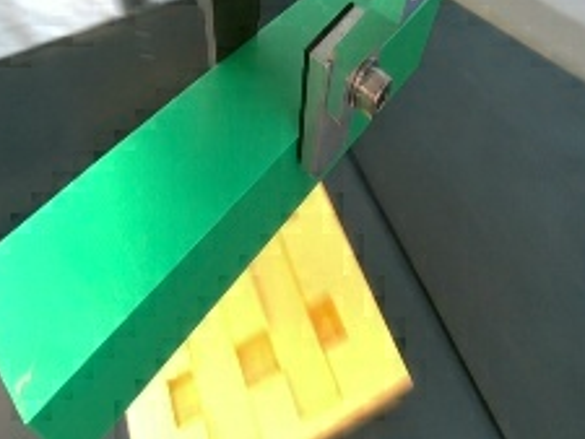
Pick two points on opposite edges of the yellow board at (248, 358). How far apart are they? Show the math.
Physical size ≈ 22.6 cm
Edge pixels: (131, 428), (368, 287)
Size in pixels = √((368 − 131)² + (428 − 287)²) = 276 px
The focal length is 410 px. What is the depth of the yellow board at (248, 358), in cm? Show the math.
Distance from the camera = focal length × physical size / size in pixels = 410 × 22.6 / 276 = 33.6 cm
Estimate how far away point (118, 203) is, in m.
0.125
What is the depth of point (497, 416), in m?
0.369
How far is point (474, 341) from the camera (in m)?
0.389
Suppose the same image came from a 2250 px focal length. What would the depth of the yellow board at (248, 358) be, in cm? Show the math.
Distance from the camera = focal length × physical size / size in pixels = 2250 × 22.6 / 276 = 184.2 cm
